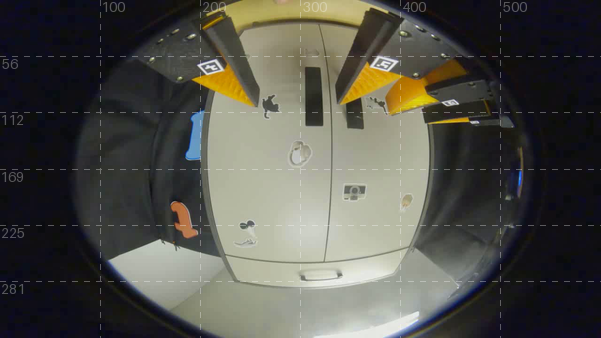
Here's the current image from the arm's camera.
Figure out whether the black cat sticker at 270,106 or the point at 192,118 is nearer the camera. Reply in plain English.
That's the black cat sticker at 270,106.
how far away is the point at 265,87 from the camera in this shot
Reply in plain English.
About 24.9 cm.
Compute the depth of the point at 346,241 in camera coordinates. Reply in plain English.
I'd say 28.2 cm.
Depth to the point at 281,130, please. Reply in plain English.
About 25.8 cm.
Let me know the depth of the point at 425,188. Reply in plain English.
Depth: 27.2 cm.
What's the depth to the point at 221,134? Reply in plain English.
About 25.7 cm from the camera.
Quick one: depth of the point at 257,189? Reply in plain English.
Roughly 26.8 cm.
